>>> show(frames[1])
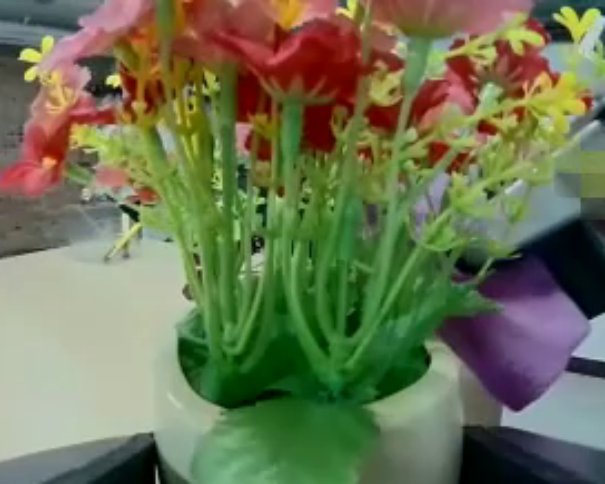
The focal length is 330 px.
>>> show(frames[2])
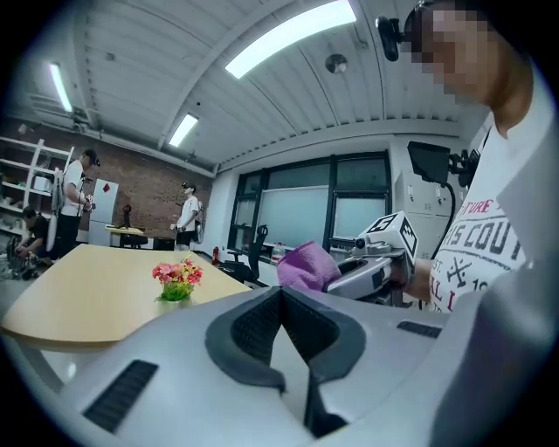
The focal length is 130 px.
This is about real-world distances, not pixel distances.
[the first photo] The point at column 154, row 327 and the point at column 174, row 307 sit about six centimetres from each other.
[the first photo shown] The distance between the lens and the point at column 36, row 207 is three hundred eleven centimetres.
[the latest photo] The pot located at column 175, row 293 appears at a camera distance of thirty-three centimetres.
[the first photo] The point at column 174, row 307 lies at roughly thirty-eight centimetres from the camera.
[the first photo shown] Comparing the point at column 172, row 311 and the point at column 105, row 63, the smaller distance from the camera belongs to the point at column 172, row 311.
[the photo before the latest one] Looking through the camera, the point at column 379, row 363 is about nine centimetres away.
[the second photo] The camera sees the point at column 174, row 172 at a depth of three hundred twenty-two centimetres.
